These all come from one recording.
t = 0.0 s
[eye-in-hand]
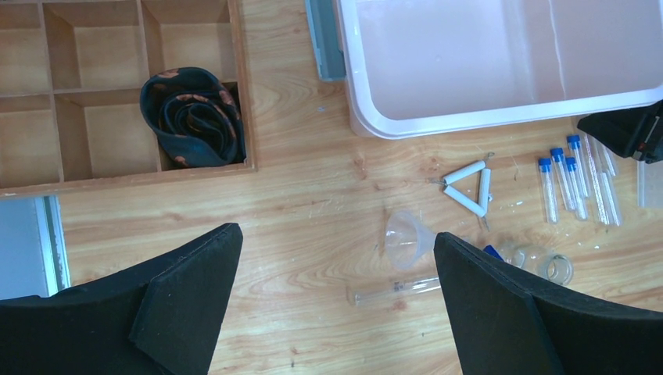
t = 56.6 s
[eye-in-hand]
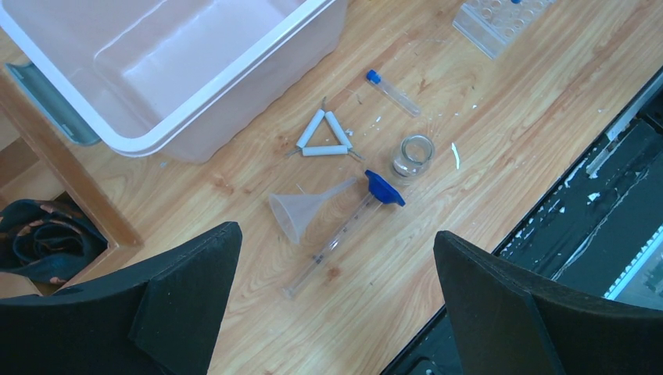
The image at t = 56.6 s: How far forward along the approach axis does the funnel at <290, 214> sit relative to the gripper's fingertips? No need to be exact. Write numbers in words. thirteen centimetres
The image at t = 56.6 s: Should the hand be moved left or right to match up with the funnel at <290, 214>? left
